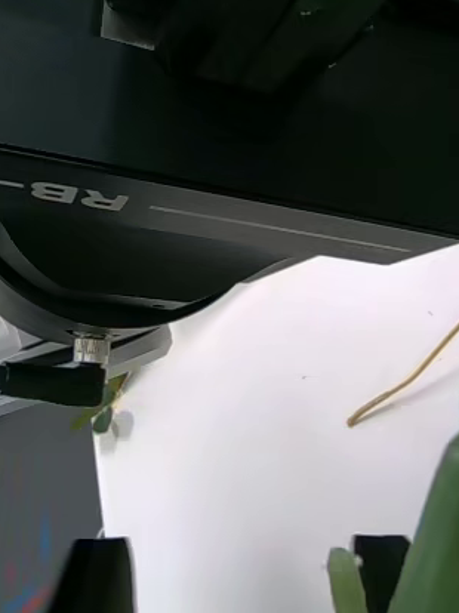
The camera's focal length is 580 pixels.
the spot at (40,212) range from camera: 9.2 cm
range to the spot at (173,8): 8.1 cm
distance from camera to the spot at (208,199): 8.6 cm
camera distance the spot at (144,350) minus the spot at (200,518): -21.6 cm
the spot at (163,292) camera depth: 13.0 cm
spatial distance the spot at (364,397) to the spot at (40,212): 36.4 cm
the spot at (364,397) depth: 42.3 cm
